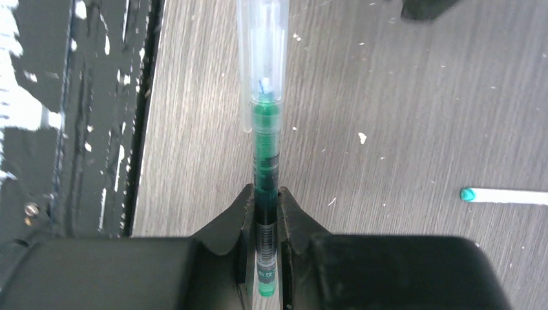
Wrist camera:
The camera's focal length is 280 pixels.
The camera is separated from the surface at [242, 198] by 5 in.
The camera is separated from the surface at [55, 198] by 10 in.
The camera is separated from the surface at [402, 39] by 10 in.
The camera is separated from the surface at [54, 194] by 10 in.
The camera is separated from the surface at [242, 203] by 4 in.
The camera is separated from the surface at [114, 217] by 10 in.
